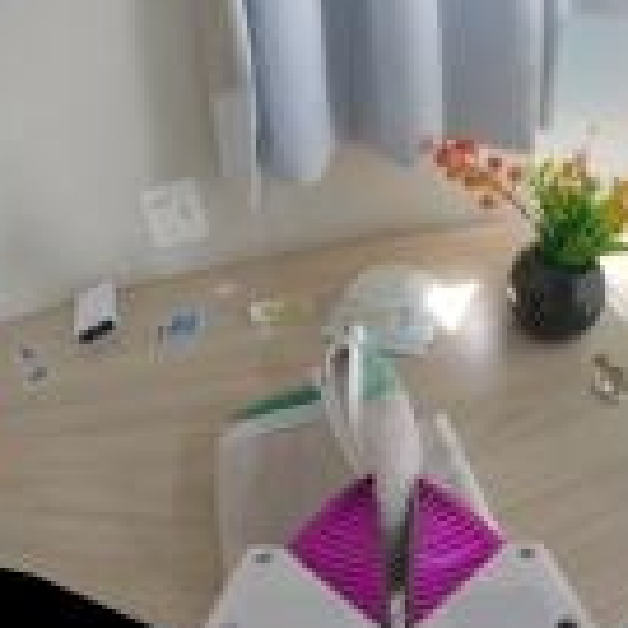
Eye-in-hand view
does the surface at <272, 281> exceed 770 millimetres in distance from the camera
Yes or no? No
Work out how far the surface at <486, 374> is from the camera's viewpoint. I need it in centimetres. Maybe 33.9 centimetres.
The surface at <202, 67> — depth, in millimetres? Looks like 408 millimetres.
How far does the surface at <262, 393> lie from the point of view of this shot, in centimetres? 37.0 centimetres, roughly.
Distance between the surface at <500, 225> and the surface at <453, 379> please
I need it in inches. I get 12.6 inches.
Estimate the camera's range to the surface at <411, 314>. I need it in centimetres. Approximately 41.5 centimetres.
